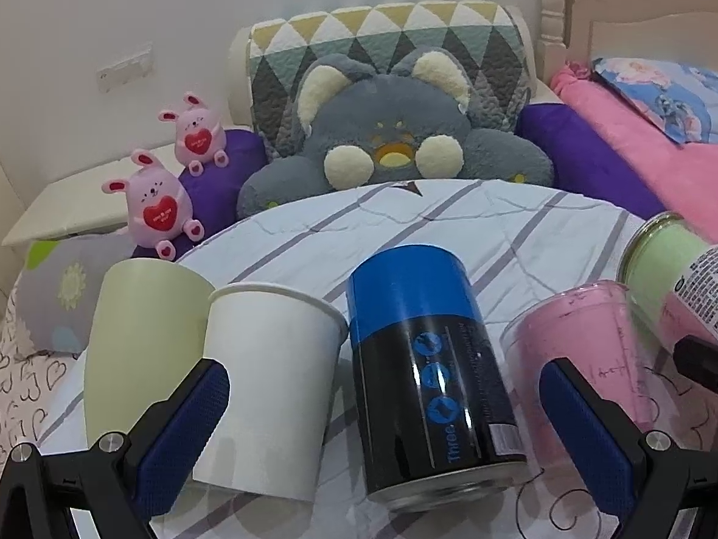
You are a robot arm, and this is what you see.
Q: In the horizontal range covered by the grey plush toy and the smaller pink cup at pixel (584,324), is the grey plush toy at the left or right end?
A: left
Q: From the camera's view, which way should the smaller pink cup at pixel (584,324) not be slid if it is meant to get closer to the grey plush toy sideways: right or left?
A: right
